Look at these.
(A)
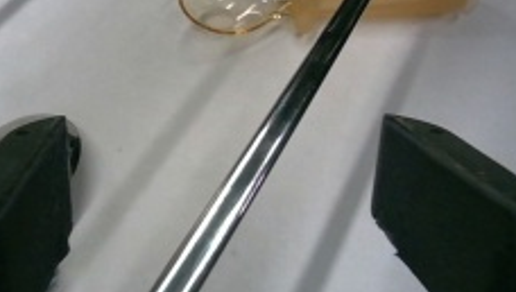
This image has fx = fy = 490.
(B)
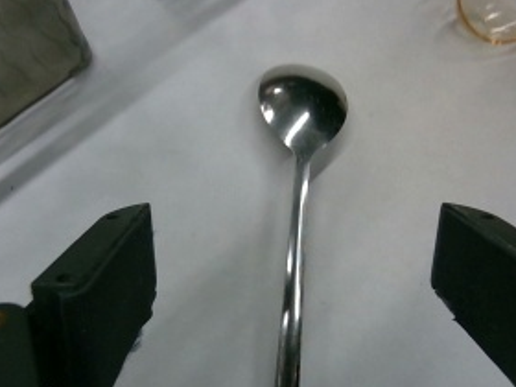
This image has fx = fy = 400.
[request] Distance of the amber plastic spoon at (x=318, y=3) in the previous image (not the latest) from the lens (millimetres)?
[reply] Approx. 212 millimetres
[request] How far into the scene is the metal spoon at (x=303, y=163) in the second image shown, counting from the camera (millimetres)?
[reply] Approx. 161 millimetres
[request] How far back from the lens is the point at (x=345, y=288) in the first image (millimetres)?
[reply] Approx. 167 millimetres
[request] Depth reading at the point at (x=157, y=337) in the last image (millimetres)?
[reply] Approx. 139 millimetres
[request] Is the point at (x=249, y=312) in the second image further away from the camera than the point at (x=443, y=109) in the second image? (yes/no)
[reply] No
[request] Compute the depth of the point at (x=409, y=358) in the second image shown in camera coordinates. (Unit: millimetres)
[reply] Approx. 142 millimetres
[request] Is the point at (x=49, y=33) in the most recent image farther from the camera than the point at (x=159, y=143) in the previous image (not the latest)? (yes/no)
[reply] No
